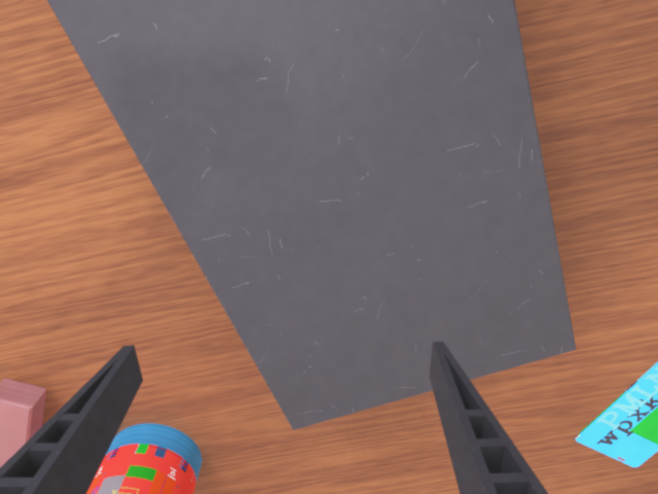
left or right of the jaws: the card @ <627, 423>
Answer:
With respect to the fingers, the card @ <627, 423> is located on the right.
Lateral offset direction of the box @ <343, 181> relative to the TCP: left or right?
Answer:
To bring the tool in line with the box @ <343, 181>, nudge it right.
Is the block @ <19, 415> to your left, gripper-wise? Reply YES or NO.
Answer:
YES.
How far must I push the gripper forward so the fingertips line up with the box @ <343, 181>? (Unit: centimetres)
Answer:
In the pointing direction, the distance still to close between the jaws and the box @ <343, 181> is 6.1 cm.
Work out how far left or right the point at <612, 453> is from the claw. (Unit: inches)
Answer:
Relative to the jaws, the side-to-side position of the point at <612, 453> is 7.6 in right.
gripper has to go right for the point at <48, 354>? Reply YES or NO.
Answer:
NO.
